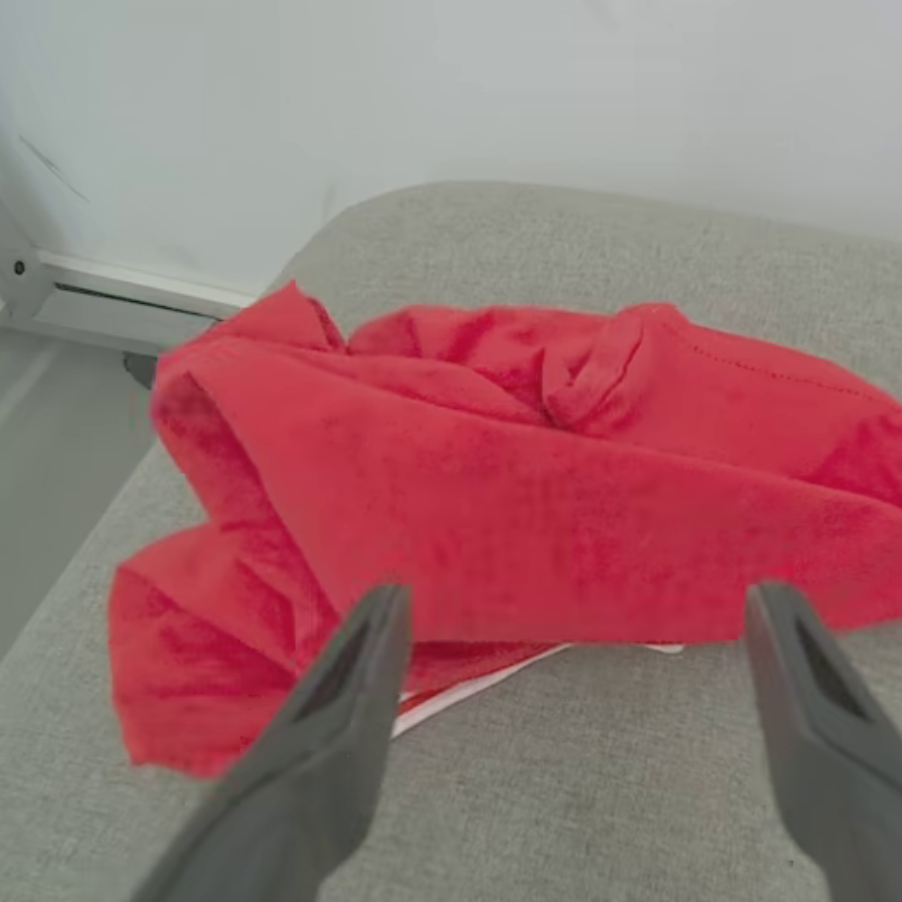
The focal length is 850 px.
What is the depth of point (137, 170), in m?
0.640
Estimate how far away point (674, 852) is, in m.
0.204
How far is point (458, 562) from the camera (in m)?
0.192
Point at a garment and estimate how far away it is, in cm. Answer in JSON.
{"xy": [557, 474], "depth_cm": 19.4}
